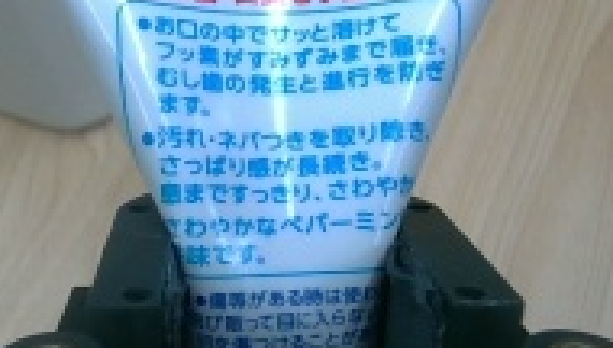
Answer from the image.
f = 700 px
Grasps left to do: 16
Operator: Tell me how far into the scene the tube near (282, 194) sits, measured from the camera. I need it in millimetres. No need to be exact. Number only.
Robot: 90
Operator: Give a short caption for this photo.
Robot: Tube with blue Japanese text in a gripper
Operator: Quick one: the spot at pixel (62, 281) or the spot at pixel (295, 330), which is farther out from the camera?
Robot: spot at pixel (62, 281)
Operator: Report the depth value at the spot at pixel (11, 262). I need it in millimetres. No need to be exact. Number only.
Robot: 220
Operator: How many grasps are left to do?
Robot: There are 16 grasps left to do.
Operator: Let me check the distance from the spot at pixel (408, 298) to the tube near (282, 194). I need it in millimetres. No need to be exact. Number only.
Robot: 20
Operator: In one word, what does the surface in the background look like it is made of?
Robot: Wood
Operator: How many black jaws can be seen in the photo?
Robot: There are two black jaws.
